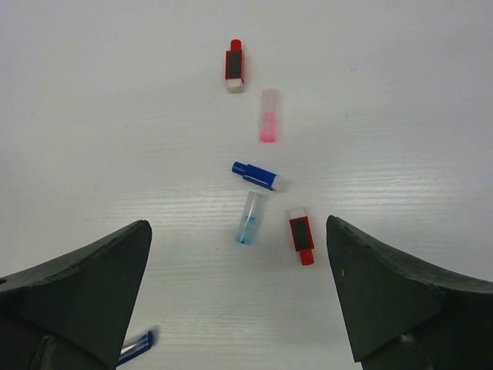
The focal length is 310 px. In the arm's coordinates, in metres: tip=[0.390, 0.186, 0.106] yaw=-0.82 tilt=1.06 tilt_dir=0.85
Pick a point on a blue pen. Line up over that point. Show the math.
Blue pen: pixel (252, 173)
Where the gripper would land: (261, 231)
Error right in the picture ≈ -0.004 m
Error up in the picture ≈ 0.042 m
Picture right, in the arm's axes = (cos(yaw), sin(yaw)) = (cos(-0.82), sin(-0.82)) = (0.682, -0.731)
Picture up, in the arm's axes = (-sin(yaw), cos(yaw)) = (0.731, 0.682)
Move = error right × picture right + error up × picture up = -0.004 × (0.682, -0.731) + 0.042 × (0.731, 0.682) = (0.028, 0.032) m
New position = tip + move = (0.390, 0.186) + (0.028, 0.032) = (0.418, 0.218) m
Length of the move = √(0.028² + 0.032²) = 0.043 m
Lined up already (within 0.02 m)? 0.043 ≥ 0.02, so no
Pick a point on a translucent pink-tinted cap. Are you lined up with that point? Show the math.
Translucent pink-tinted cap: pixel (269, 119)
Where the gripper would land: (261, 231)
Error right in the picture ≈ 0.011 m
Error up in the picture ≈ 0.083 m
Picture right, in the arm's axes = (cos(yaw), sin(yaw)) = (cos(-0.82), sin(-0.82)) = (0.682, -0.731)
Picture up, in the arm's axes = (-sin(yaw), cos(yaw)) = (0.731, 0.682)
Move = error right × picture right + error up × picture up = 0.011 × (0.682, -0.731) + 0.083 × (0.731, 0.682) = (0.068, 0.049) m
New position = tip + move = (0.390, 0.186) + (0.068, 0.049) = (0.458, 0.235) m
Length of the move = √(0.068² + 0.049²) = 0.084 m
Lined up (within 0.02 m)? 0.084 ≥ 0.02, so no
